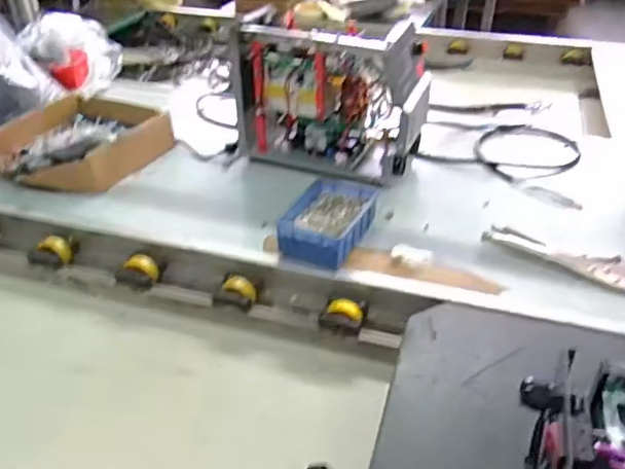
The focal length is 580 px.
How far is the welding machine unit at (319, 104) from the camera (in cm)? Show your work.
Edge pixels: (234, 96), (430, 96)
Physical span: about 32.0 cm
Apparent span = 430 - 234 = 196 px
Distance from the camera = focal length * physical span / apparent span = 580 * 32.0 / 196 = 94.7 cm
